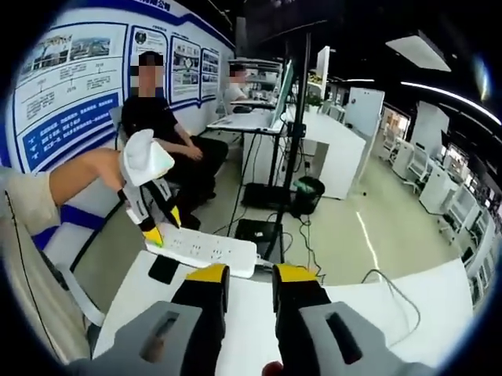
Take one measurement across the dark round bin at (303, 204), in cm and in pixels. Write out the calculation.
True size ≈ 35.8 cm
Edges: (302, 214), (314, 177)
Size in the image = √((314 − 302)² + (214 − 177)²) = 39 px
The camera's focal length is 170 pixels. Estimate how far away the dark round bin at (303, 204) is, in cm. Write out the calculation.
Distance = focal length × true size / size in the image = 170 × 35.8 / 39 = 156.1 cm
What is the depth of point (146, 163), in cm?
19.0
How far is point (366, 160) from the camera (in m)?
1.59
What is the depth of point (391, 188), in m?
2.10
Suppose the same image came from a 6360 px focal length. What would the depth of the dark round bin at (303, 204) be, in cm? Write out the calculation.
Distance = focal length × true size / size in the image = 6360 × 35.8 / 39 = 5838.2 cm
